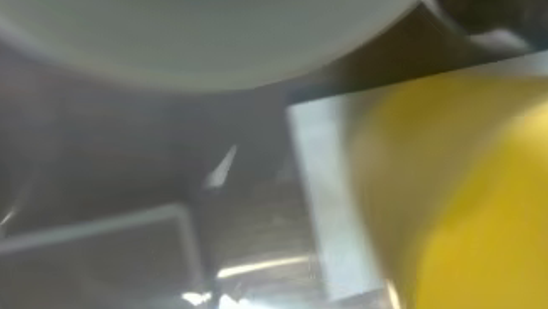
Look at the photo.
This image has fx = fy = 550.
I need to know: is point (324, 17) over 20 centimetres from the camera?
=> No.
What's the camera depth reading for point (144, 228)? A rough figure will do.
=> 19 centimetres.
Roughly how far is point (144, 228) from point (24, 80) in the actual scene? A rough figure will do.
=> 6 centimetres.
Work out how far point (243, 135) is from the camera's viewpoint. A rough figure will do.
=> 18 centimetres.
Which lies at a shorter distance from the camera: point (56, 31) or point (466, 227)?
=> Point (56, 31).
